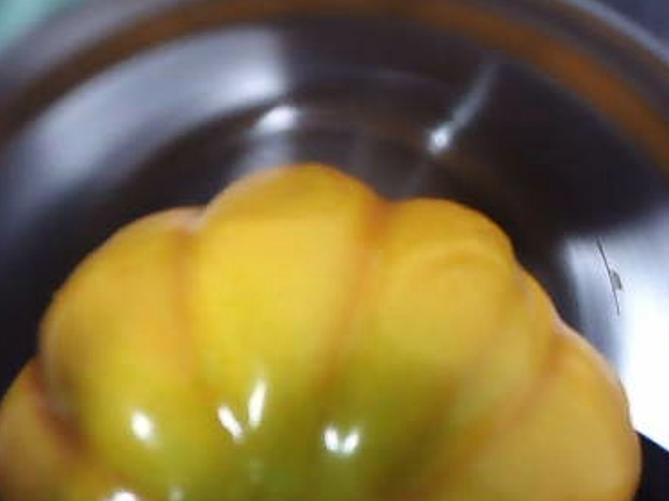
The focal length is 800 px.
[request] Please tell me the depth of the pumpkin located at 311,432 as seen from the camera. Give it in mm. Just the number.
[reply] 80
[request] The surface at 330,227 and the surface at 503,184: which of them is farther from the lens?
[reply] surface at 503,184
[request] What's nearer the camera in this picture, the surface at 122,152 or the surface at 116,343?
[reply] surface at 116,343
[request] Could you estimate how far the surface at 320,173 is from the camera, in mm? Just the number.
[reply] 101
[request] Roughly how far is the pumpkin located at 311,432 from the surface at 421,396 in the actual scene, in mm? Just the number.
[reply] 12
[request] What's the camera's distance to the surface at 421,396, in mm? Just the number.
[reply] 82
